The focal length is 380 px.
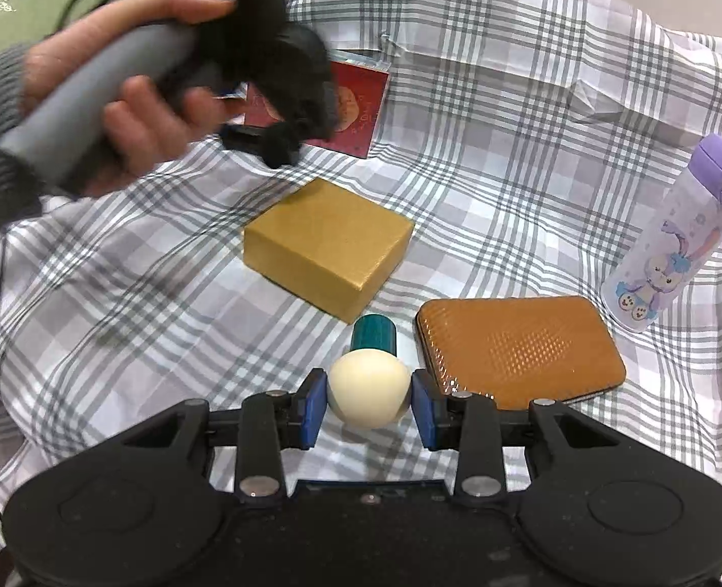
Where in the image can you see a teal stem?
(374, 334)

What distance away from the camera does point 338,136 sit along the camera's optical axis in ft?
1.175

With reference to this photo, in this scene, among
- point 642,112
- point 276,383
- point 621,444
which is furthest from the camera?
point 642,112

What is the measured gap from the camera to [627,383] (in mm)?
231

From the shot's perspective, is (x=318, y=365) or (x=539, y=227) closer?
(x=318, y=365)

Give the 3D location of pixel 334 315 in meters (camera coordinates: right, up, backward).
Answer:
(-0.016, -0.014, -0.233)

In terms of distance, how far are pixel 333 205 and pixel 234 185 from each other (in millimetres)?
110

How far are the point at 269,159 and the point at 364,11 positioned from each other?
0.851 ft

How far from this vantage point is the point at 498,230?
1.085 feet

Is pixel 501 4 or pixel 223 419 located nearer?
pixel 223 419

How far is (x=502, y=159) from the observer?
0.361m

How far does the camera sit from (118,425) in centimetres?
16.0

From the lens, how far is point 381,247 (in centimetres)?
23.8

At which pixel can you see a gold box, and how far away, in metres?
[327, 245], 0.230 metres

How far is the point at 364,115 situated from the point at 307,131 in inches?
6.45

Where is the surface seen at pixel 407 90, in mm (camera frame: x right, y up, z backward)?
(49, 219, -364)

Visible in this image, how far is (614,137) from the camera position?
28.8cm

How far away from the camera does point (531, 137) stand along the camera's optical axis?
331 millimetres

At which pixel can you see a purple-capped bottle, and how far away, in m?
[677, 245], 0.216 m
